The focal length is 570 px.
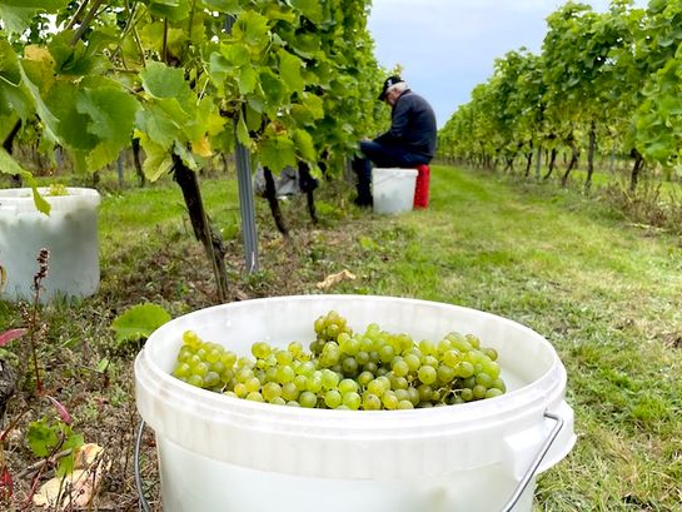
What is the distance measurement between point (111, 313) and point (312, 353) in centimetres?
192

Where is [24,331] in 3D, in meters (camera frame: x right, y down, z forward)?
(-0.63, 0.15, 1.14)

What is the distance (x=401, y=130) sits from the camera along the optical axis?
7804 mm

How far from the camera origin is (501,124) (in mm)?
14820

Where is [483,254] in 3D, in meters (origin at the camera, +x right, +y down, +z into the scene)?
(1.15, -0.01, 4.64)

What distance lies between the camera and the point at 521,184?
12449 millimetres

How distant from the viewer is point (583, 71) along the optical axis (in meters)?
9.10

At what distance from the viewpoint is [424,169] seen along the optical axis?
26.0 feet

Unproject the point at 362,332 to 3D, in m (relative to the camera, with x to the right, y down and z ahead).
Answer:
(0.05, 0.17, 1.31)

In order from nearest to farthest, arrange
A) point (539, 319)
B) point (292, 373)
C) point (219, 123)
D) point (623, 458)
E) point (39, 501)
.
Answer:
1. point (292, 373)
2. point (39, 501)
3. point (623, 458)
4. point (219, 123)
5. point (539, 319)

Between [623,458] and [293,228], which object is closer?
[623,458]

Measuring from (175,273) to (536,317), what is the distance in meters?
2.17

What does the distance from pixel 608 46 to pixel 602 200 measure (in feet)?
8.16

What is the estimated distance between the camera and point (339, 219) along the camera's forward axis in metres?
6.50

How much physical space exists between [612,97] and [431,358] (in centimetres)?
862

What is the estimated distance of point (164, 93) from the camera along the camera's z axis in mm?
1085

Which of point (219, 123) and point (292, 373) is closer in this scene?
point (292, 373)

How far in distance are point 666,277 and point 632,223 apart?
2439 mm

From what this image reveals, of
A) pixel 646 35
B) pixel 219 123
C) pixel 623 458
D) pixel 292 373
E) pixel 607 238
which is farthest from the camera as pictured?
pixel 646 35

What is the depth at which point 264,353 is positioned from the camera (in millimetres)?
1090

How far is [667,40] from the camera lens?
240 inches

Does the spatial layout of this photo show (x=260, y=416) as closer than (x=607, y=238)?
Yes

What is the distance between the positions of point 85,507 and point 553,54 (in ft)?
34.4
